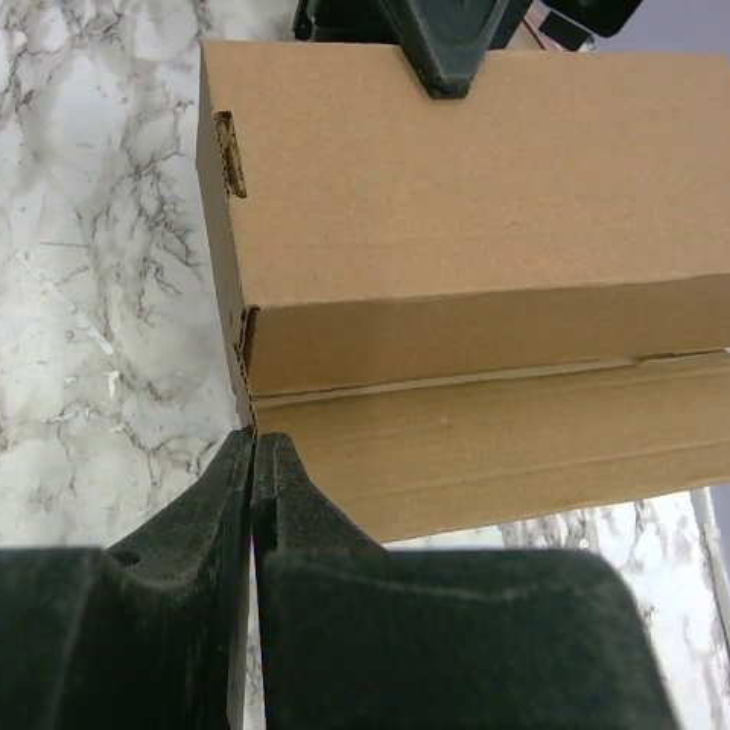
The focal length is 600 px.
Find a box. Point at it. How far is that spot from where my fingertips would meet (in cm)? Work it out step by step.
Where the fingertips would meet: pixel (258, 441), depth ≈ 14.9 cm
Box: pixel (487, 295), depth ≈ 14.4 cm
Forward = object depth - fingertip depth = 14.4 - 14.9 = -0.5 cm
Right of the fingertips ≈ 5.6 cm
Down from the fingertips ≈ -3.6 cm
Total distance = √(forward² + right² + down²) = √((-0.5)² + 5.6² + (-3.6)²) = 6.7 cm
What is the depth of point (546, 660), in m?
0.030
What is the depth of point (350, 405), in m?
0.183
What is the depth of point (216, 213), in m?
0.171
